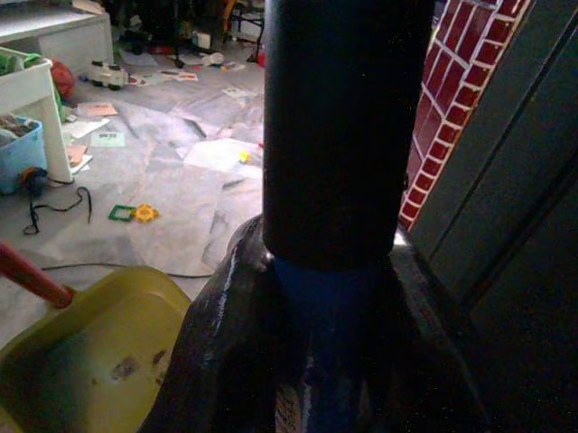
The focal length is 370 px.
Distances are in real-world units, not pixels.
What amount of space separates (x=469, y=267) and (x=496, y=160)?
0.436 feet

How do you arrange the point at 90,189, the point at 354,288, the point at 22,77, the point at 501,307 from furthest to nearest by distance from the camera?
the point at 90,189 > the point at 22,77 > the point at 501,307 > the point at 354,288

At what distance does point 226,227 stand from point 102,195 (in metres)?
0.435

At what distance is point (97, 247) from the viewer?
105.4 cm

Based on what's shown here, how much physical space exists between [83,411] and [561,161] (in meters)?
0.639

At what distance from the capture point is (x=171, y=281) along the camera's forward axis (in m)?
0.584

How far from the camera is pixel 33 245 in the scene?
39.96 inches

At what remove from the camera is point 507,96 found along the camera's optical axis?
1.051 ft

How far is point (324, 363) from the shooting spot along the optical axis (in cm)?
7.0

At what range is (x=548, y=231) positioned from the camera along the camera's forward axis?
0.352 meters

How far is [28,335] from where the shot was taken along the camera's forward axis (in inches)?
19.36

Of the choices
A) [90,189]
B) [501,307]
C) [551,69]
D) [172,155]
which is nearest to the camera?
[551,69]

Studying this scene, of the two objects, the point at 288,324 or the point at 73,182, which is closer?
the point at 288,324

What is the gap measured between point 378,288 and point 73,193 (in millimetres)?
1363

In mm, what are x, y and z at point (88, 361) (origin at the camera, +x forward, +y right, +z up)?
(539, -296, -219)

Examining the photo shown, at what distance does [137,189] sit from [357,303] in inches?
53.12

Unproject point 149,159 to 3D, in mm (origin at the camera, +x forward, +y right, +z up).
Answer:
(1449, -555, 213)

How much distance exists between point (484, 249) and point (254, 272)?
398mm

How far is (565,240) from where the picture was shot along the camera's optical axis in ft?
1.139

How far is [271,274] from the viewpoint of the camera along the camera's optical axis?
0.213ft

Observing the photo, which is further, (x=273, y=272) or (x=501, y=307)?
(x=501, y=307)

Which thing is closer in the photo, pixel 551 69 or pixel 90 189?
pixel 551 69

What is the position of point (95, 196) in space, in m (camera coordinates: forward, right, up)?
(1.226, -0.651, 0.056)
